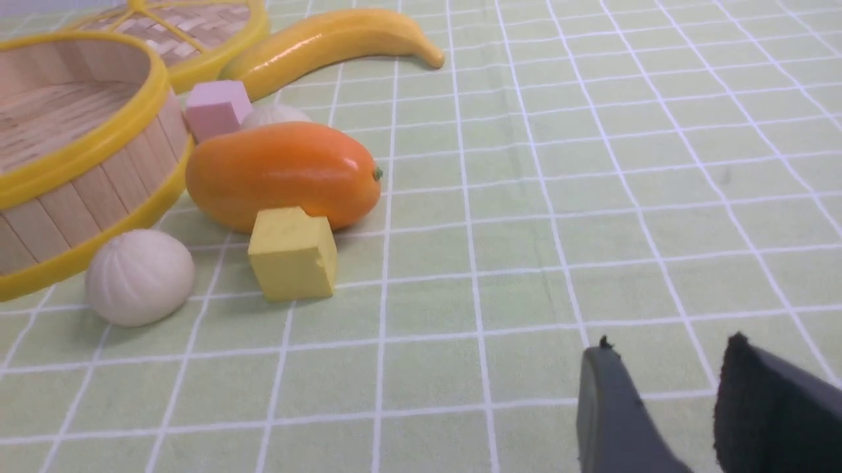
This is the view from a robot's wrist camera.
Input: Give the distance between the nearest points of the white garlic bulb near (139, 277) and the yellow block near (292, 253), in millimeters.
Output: 38
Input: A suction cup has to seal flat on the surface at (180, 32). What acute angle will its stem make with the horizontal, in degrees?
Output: 78
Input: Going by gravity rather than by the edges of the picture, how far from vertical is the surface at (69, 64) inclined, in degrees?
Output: 2
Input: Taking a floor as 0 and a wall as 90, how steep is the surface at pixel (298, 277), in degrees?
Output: 87
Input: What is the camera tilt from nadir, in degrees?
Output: 49
